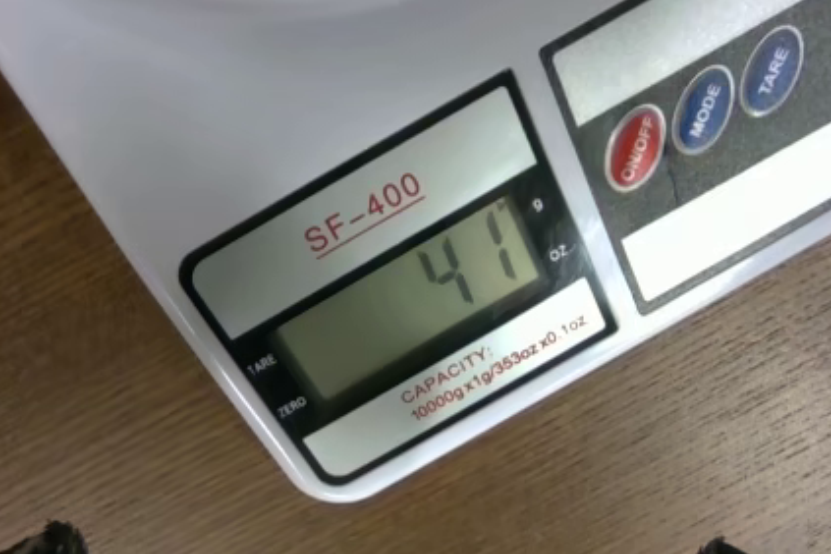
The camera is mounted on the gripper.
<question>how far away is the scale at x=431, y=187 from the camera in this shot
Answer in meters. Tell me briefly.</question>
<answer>The scale at x=431, y=187 has a depth from the camera of 0.114 m.</answer>
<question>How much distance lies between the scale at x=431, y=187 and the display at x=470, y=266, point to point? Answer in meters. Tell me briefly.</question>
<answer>The scale at x=431, y=187 and the display at x=470, y=266 sit about 0.017 m from each other.</answer>
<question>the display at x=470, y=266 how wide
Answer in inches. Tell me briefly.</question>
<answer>In reality, the display at x=470, y=266 is 0.7 in wide.</answer>
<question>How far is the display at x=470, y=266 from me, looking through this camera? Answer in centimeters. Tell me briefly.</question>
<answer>The display at x=470, y=266 lies at roughly 12.1 cm from the camera.</answer>
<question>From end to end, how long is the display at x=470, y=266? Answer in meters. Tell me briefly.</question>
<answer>Judging from the image, the display at x=470, y=266 is about 0.050 m long.</answer>
